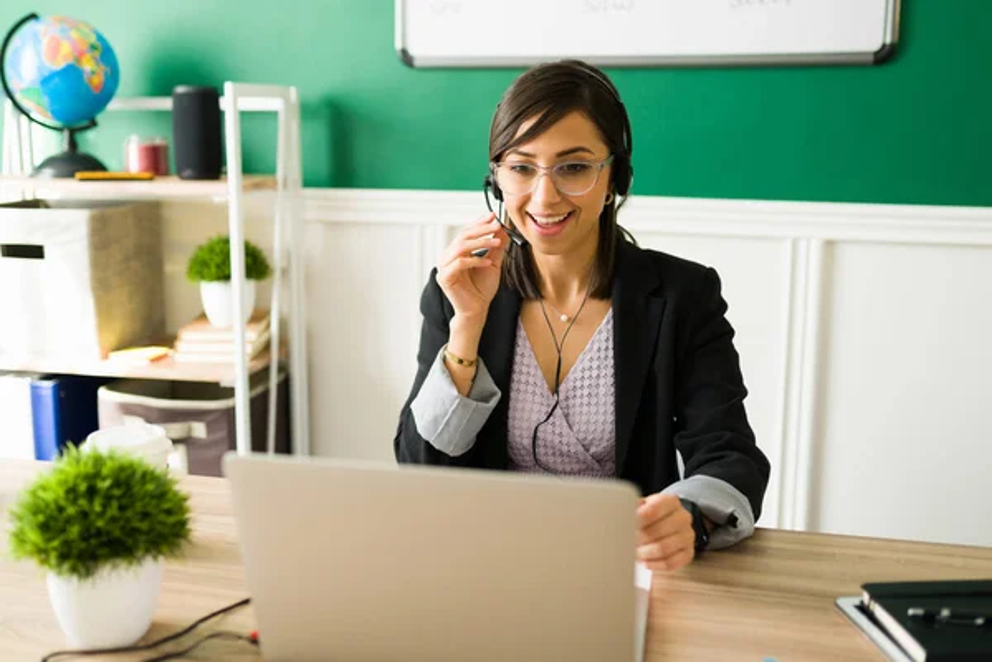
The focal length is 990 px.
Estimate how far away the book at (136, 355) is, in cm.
236.9
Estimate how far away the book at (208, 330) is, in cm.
237.1
